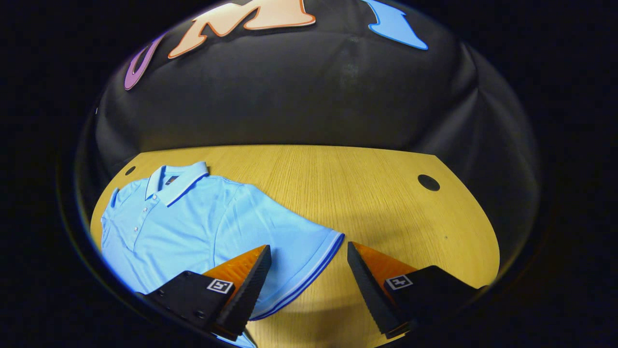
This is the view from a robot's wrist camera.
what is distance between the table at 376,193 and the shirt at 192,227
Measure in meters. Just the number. 0.286
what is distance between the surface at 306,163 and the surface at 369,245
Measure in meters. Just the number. 0.204
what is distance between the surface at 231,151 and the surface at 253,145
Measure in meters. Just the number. 0.060
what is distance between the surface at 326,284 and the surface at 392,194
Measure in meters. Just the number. 0.188
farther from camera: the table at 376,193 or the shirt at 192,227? table
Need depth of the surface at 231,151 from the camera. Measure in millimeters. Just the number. 342
